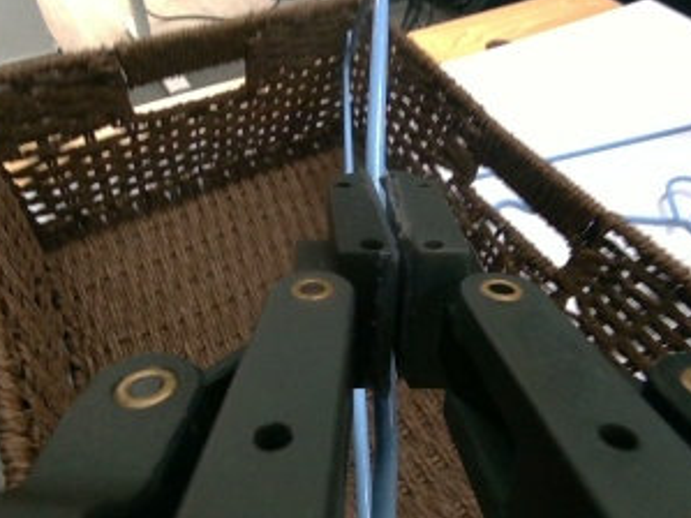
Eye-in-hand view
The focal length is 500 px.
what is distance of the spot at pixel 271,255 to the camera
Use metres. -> 0.347 metres.
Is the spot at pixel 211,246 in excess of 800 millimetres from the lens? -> no
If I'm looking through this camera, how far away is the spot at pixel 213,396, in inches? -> It's 2.6 inches away.
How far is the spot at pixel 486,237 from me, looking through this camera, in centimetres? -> It's 31.4 centimetres away.
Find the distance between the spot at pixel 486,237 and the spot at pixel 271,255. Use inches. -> About 5.6 inches.
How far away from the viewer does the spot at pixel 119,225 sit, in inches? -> Its depth is about 13.9 inches.
